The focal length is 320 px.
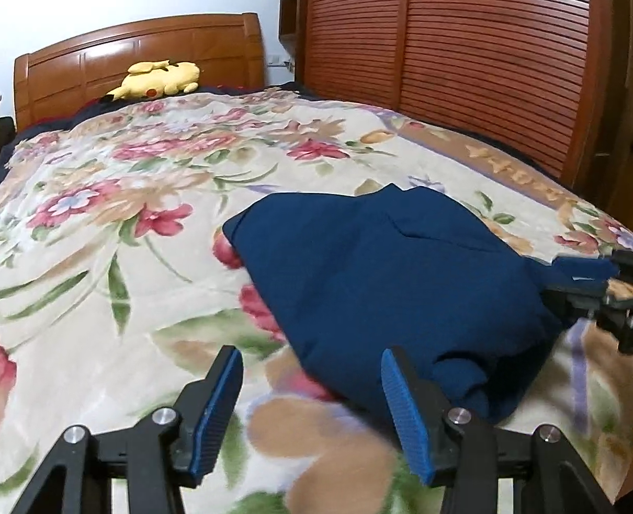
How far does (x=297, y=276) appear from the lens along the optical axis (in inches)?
10.99

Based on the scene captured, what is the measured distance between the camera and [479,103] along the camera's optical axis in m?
0.796

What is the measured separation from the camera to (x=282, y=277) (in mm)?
286

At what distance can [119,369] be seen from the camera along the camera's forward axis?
219 millimetres

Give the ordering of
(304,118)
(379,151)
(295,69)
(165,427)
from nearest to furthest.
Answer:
(165,427) < (379,151) < (304,118) < (295,69)

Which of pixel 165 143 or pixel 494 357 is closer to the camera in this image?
pixel 494 357

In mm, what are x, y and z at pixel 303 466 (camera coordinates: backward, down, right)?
(-168, 129, -8)

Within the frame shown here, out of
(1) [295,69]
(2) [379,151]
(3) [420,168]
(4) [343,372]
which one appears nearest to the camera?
(4) [343,372]

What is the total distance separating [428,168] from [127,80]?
1.407 metres

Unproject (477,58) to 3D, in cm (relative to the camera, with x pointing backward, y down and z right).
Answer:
(-73.3, -59.1, 47.4)

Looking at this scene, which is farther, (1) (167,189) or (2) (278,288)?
(1) (167,189)

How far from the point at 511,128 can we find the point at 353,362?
86.8cm

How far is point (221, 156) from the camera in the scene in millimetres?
647

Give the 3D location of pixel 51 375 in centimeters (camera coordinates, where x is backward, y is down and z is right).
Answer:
(-19.9, 10.3, -23.7)

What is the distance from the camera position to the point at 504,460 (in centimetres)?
6.0

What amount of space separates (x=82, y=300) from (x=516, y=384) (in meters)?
0.412

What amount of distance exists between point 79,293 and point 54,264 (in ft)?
0.316

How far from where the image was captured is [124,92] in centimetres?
114.2

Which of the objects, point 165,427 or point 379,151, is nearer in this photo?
point 165,427

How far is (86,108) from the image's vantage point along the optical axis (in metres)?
1.098

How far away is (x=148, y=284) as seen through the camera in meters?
0.313

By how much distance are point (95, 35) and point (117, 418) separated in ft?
6.110

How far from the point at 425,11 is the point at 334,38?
21.76 inches
